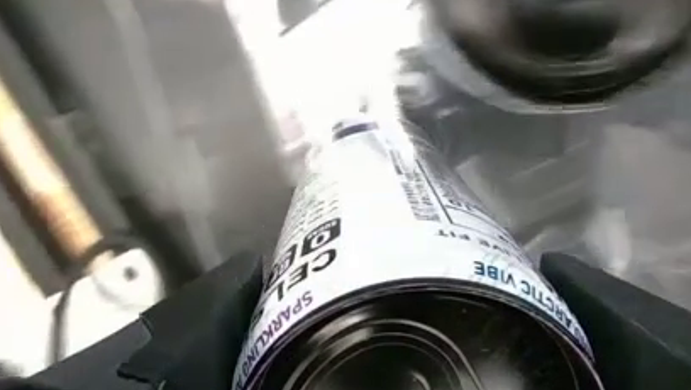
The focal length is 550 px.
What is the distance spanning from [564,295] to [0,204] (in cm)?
29.0

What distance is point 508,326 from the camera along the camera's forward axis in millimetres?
74

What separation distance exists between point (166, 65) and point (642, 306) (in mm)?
251

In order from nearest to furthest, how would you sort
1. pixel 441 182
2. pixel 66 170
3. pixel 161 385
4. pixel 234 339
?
pixel 161 385
pixel 234 339
pixel 441 182
pixel 66 170

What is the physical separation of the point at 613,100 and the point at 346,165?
0.173 metres

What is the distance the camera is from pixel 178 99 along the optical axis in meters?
0.278

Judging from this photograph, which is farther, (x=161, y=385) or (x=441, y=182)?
(x=441, y=182)

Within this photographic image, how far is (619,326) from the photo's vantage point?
77 millimetres

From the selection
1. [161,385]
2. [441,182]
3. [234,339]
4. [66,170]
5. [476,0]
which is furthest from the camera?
[66,170]

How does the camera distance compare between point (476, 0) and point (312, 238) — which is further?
point (476, 0)

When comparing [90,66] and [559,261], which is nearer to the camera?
[559,261]

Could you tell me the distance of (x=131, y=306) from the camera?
286 mm

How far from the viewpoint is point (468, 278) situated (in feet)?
0.237

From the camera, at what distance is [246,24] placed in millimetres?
264

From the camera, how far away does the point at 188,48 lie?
27.2cm

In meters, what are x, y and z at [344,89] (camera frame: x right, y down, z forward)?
(0.000, -0.051, 0.263)

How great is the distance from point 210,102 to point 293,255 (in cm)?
20.4

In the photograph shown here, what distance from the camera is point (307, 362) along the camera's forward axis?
0.073 m

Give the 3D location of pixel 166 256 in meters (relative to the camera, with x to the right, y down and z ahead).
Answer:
(-0.096, 0.033, 0.296)

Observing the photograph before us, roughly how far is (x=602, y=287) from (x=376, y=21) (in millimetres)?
193

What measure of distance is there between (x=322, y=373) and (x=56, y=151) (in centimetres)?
25.8

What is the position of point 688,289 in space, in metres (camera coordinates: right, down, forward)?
(0.161, 0.044, 0.255)

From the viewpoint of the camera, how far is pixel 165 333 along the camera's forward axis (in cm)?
7.1
